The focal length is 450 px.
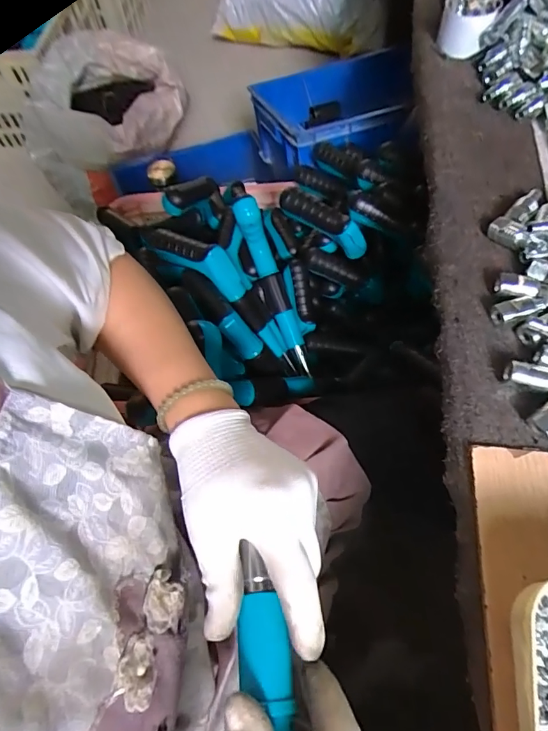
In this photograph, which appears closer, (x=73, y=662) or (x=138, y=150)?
(x=73, y=662)

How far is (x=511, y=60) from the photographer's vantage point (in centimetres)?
54.5

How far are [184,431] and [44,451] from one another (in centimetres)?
8.7

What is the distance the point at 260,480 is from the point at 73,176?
4.170 ft

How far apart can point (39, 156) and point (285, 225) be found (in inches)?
34.78

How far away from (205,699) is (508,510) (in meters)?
0.259

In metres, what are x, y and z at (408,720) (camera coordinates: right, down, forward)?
(0.217, 0.571, 0.725)

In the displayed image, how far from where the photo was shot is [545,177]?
0.481 m

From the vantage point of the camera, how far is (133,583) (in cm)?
25.4

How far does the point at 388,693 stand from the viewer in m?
0.743

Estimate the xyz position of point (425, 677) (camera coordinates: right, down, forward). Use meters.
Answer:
(0.244, 0.500, 0.723)

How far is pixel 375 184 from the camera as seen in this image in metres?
0.673

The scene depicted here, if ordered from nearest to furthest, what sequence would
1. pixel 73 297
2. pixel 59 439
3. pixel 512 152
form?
pixel 59 439 → pixel 73 297 → pixel 512 152

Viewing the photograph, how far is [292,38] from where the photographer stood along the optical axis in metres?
1.715

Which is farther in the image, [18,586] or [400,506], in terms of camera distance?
[400,506]

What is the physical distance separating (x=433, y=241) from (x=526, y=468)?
24.1 centimetres

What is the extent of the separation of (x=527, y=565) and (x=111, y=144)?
1258 millimetres

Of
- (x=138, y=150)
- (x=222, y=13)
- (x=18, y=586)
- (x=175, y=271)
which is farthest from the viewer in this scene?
(x=222, y=13)

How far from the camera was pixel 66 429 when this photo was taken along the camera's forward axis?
0.793ft

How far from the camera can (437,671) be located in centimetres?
71.3

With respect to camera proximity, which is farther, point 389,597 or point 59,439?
point 389,597

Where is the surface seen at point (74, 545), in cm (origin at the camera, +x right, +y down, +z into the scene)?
(-10.1, 9.1, 22.7)

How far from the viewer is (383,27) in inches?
52.83
